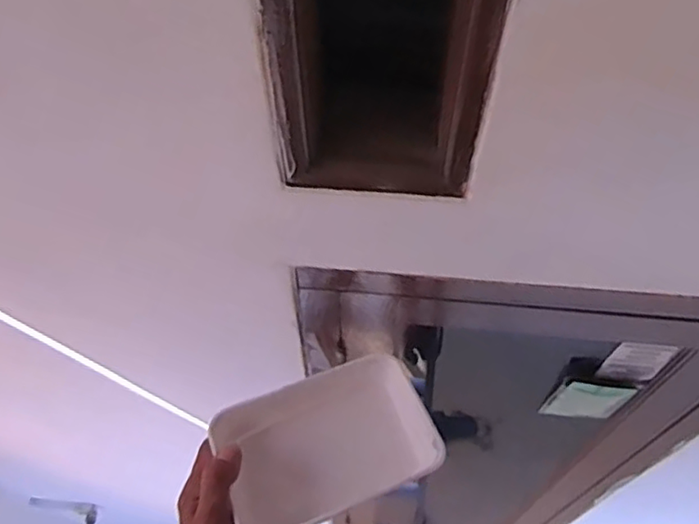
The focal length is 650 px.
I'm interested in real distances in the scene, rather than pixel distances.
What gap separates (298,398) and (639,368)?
20.17 inches

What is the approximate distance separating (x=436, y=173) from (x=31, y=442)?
1625 mm

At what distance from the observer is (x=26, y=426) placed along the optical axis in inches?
67.90

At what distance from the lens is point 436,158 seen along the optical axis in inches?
21.31

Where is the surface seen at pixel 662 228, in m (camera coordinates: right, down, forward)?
(0.285, -0.030, 0.590)

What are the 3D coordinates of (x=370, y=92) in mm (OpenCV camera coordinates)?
(18, -139, 535)

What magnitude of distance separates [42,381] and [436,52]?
1.57 metres

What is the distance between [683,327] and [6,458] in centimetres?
167.9

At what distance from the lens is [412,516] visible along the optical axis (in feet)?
8.15

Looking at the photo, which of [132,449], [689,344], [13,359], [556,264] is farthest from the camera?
[132,449]

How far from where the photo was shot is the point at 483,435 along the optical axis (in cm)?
283.6

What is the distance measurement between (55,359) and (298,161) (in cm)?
142.3

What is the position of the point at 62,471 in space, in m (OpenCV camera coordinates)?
(-0.815, 0.595, 1.851)

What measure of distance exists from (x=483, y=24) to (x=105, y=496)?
191.8cm

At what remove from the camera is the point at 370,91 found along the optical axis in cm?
53.5

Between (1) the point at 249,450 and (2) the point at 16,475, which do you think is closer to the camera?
(1) the point at 249,450

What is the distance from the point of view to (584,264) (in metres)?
0.64

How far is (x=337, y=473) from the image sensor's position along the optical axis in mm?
524

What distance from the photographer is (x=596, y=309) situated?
0.70 m

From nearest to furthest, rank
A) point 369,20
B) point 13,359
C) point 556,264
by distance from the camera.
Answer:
point 369,20
point 556,264
point 13,359

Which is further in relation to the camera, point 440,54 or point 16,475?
point 16,475

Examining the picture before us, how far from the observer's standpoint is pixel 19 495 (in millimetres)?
1780

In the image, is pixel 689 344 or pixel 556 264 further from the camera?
pixel 689 344
